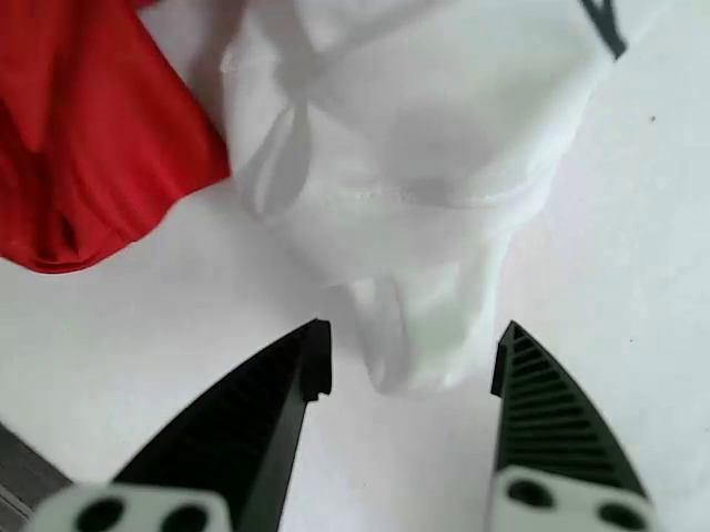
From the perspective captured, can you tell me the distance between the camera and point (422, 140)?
4.61 inches

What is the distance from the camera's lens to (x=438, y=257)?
12.3cm

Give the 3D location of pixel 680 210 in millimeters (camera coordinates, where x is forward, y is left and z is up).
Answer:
(158, -102, 17)

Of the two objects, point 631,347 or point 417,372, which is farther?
point 631,347

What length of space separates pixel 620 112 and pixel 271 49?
0.348 ft

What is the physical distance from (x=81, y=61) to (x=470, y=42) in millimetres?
108

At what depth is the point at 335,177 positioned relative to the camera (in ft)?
0.412

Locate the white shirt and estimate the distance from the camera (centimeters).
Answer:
(445, 132), 11.4 centimeters

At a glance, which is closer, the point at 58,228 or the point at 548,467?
the point at 548,467

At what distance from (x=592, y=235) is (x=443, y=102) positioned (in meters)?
0.080

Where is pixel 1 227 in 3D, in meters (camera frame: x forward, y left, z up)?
(0.153, 0.107, 0.011)

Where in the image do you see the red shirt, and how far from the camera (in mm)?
(90, 145), 146 mm

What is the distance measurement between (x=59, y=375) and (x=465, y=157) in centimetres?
17.2

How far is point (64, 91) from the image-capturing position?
14.8 centimetres

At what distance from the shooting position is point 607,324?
6.60 inches

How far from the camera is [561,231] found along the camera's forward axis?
0.163 meters

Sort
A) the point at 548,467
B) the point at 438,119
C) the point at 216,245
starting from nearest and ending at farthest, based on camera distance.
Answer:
1. the point at 548,467
2. the point at 438,119
3. the point at 216,245

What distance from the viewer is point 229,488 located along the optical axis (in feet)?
0.259

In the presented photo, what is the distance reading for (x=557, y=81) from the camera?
0.102 meters
